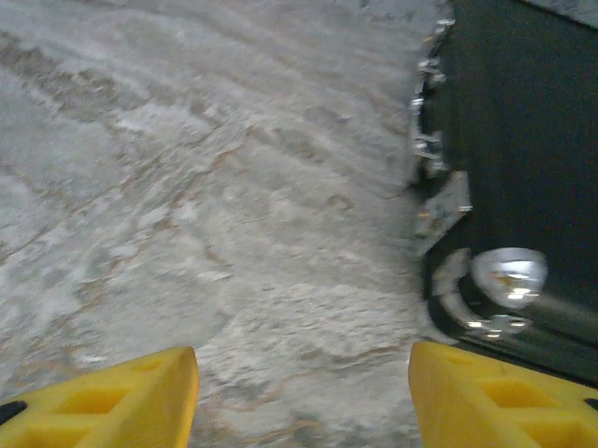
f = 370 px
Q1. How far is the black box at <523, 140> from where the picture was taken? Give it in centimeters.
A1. 16.6cm.

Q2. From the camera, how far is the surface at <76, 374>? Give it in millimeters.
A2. 138mm.

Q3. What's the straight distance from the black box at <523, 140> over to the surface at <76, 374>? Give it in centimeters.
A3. 21.3cm.

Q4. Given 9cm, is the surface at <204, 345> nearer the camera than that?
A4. No.

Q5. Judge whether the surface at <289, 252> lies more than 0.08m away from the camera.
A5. Yes.

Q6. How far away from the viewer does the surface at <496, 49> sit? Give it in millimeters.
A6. 222mm.

